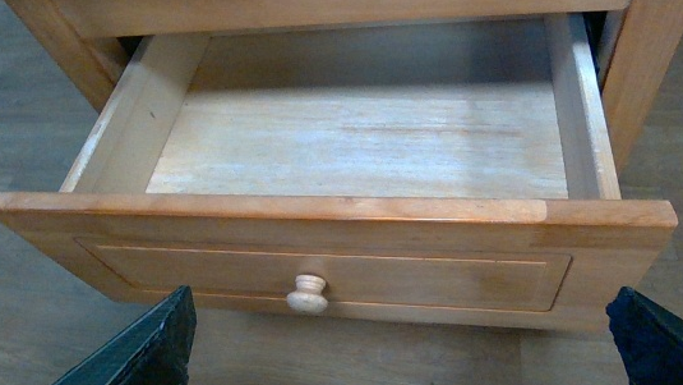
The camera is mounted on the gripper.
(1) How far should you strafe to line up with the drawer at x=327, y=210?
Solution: The lateral move that lines the hand up with the drawer at x=327, y=210 is 20 millimeters left.
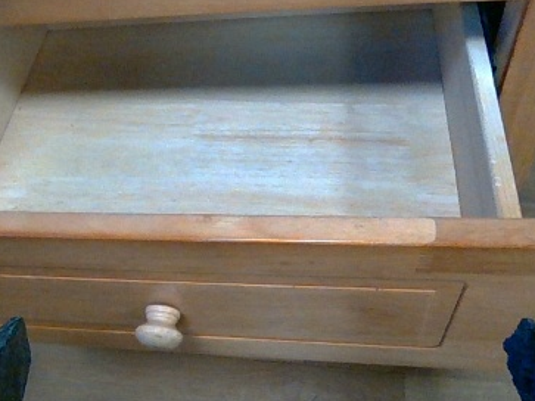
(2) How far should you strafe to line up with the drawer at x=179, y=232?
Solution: The lateral move that lines the hand up with the drawer at x=179, y=232 is 21 millimeters left.
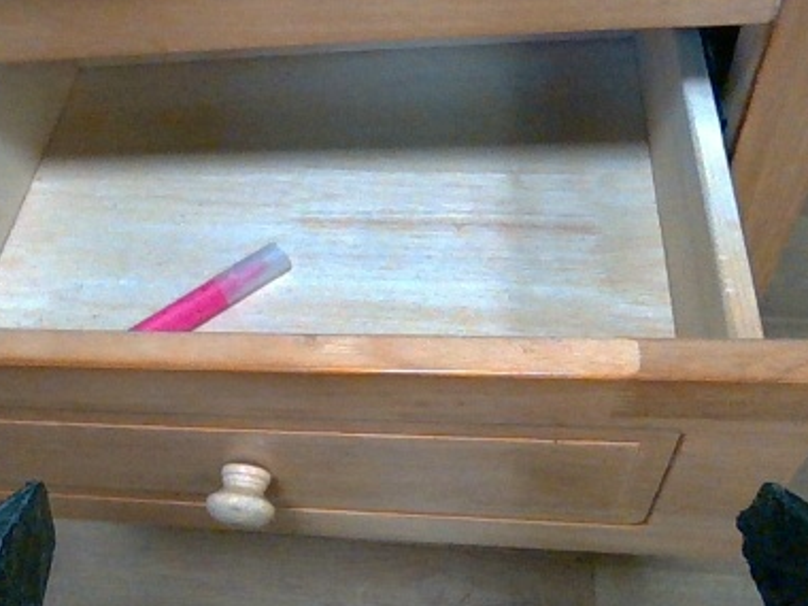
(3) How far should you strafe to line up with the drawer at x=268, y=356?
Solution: The lateral move that lines the hand up with the drawer at x=268, y=356 is 21 millimeters left.
